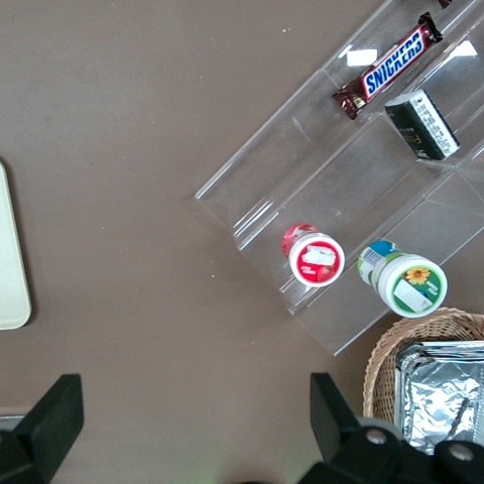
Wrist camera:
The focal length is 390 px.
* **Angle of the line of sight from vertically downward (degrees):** 13
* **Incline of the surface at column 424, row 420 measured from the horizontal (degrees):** 12
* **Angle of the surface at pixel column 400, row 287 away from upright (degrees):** 79
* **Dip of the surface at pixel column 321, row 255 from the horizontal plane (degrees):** 1
